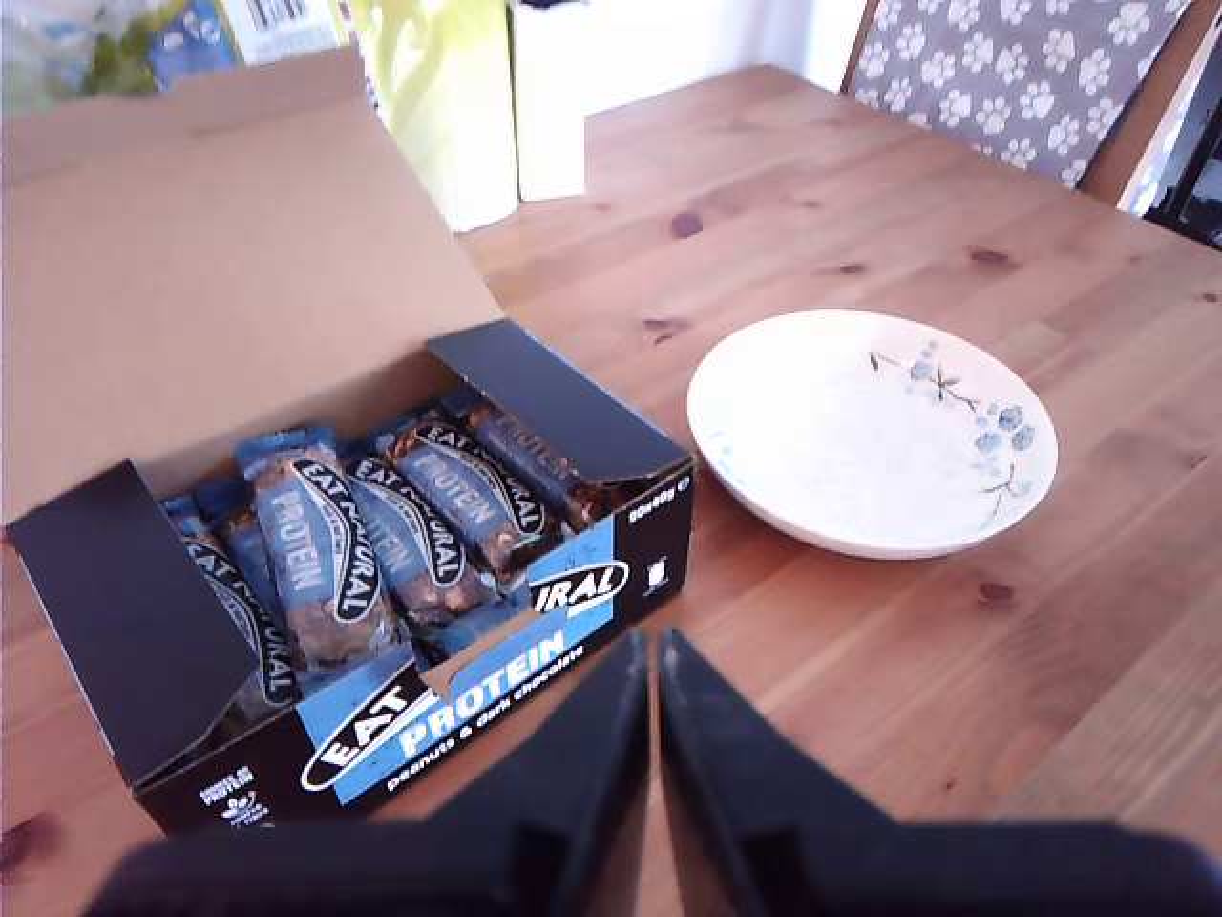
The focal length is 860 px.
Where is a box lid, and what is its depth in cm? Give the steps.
Position in the image: (226, 247)
Opposite edges: (129, 97), (255, 423)
Size in pixels = √((255 − 129)² + (423 − 97)²) = 350 px
Real size ≈ 15.6 cm
Depth = focal length × real size ÷ size in pixels = 860 × 15.6 ÷ 350 = 38.3 cm
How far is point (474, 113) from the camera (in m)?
0.622
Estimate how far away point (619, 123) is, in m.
0.832
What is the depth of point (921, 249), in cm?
67.2
